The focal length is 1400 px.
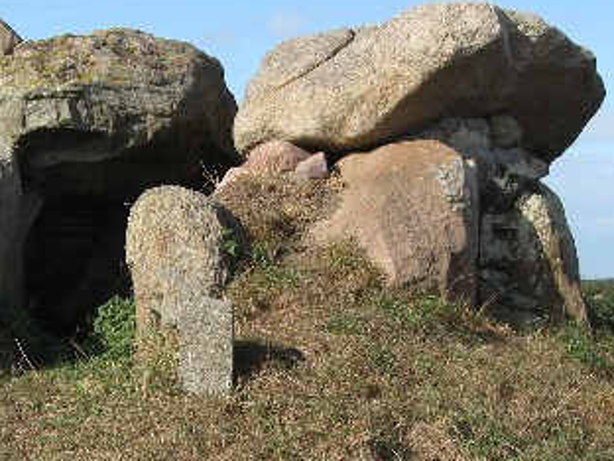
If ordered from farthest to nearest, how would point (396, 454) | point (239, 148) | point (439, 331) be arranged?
point (239, 148), point (439, 331), point (396, 454)

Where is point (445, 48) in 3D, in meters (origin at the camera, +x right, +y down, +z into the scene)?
(1.28, -1.70, 13.58)

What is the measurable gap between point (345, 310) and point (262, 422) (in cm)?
231

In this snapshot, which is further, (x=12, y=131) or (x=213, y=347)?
(x=12, y=131)

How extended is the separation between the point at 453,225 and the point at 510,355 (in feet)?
4.68

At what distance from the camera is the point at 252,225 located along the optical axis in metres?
12.9

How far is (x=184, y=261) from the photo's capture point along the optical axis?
11.5 m

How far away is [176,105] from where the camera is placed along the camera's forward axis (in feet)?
46.0

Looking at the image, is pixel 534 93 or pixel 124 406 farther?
pixel 534 93

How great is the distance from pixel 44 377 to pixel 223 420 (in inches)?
75.2

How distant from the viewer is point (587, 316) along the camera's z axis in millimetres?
14179

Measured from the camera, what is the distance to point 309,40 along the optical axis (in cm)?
1482

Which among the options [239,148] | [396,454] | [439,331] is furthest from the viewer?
[239,148]

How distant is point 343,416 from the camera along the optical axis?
10032 mm

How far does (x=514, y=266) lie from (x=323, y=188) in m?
2.02

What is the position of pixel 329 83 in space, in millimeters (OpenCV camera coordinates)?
(207, -1421, 13939)

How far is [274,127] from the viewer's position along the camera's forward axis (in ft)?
46.2

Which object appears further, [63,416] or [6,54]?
[6,54]

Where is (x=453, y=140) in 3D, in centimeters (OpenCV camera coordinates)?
(144, -88, 1437)

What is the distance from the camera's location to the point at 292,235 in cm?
1310

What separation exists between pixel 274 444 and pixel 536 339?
13.0ft

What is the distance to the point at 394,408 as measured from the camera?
1039cm

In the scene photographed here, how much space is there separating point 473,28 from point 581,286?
2867mm
